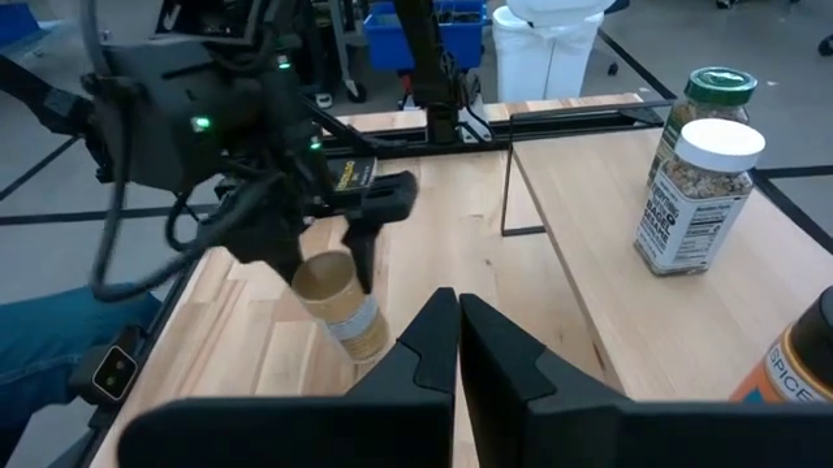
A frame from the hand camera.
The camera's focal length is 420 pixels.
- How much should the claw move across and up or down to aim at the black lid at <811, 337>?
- 13.9 cm right and 3.6 cm down
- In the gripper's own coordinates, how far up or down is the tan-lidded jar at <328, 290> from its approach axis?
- 10.7 cm down
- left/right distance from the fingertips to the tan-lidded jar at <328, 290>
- 8.6 cm left
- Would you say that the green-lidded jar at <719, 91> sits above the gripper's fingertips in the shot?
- yes
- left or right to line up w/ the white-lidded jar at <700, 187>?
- right
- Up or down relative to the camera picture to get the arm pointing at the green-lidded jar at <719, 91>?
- up
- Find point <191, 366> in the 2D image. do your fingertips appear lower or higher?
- higher
